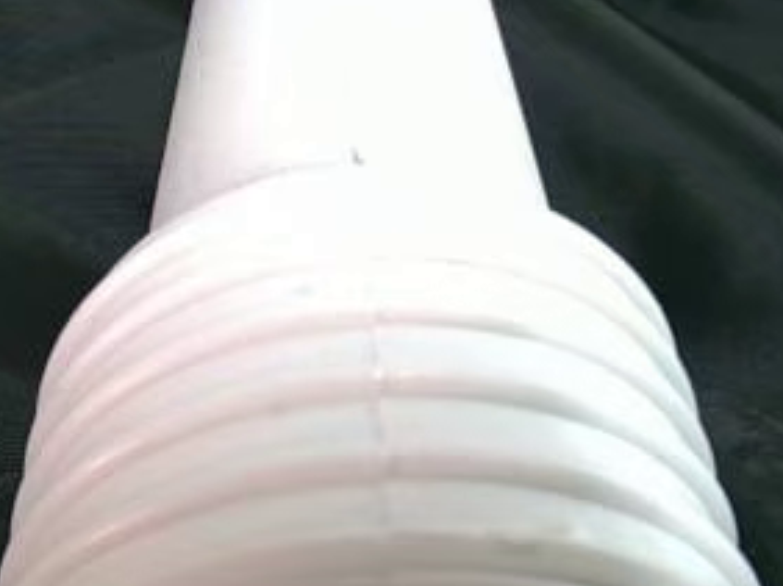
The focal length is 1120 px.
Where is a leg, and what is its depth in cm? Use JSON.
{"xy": [370, 304], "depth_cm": 6.3}
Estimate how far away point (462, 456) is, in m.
0.057
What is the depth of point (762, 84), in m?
0.164
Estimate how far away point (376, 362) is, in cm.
6.0
